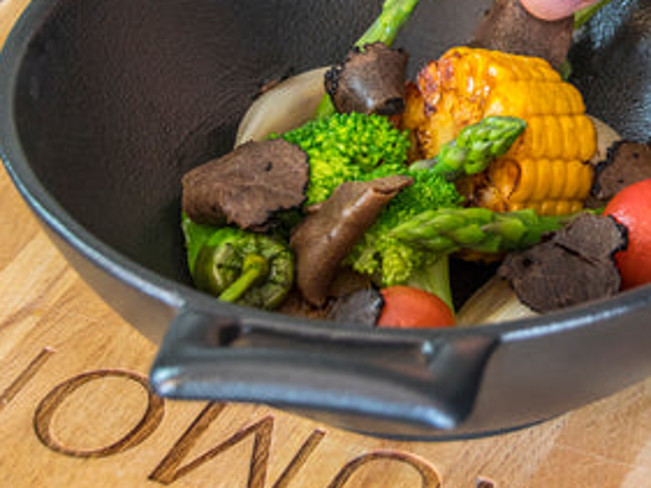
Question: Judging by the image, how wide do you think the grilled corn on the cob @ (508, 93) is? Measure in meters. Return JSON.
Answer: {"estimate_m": 0.041}

